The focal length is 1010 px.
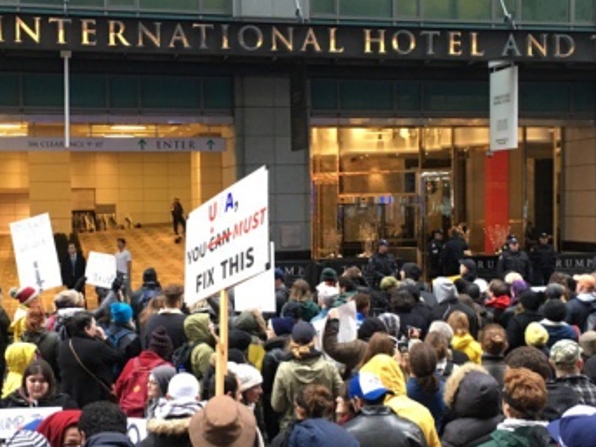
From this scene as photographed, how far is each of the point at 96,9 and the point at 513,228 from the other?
42.8 feet

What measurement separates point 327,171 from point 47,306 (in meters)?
9.73

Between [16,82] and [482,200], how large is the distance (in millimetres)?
13383

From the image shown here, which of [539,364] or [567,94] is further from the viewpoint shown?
[567,94]

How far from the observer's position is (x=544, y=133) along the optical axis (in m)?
28.4

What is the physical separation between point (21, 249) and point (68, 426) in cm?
886

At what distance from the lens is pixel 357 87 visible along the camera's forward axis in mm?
25224

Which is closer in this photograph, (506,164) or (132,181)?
(506,164)

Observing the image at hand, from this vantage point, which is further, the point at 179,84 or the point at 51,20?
the point at 179,84

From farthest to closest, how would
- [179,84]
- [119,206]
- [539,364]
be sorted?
[119,206] → [179,84] → [539,364]

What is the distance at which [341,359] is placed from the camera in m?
8.77

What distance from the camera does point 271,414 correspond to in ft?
31.2

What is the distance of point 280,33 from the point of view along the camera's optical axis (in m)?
21.6

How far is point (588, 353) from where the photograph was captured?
8686mm

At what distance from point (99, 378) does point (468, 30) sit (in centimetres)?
1547

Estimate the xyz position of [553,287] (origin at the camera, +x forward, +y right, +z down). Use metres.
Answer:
(11.71, 2.95, 0.74)

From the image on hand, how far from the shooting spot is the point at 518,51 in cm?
2282

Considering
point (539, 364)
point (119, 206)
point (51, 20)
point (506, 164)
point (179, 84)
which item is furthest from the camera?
point (119, 206)

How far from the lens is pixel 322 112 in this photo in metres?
25.0

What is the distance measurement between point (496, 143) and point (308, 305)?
11930 millimetres

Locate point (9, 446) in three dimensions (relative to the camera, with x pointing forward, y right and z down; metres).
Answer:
(5.03, -1.46, 1.13)

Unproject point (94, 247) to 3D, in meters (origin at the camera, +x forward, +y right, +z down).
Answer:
(32.44, -6.58, 0.79)

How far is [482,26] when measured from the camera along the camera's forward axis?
25563 mm
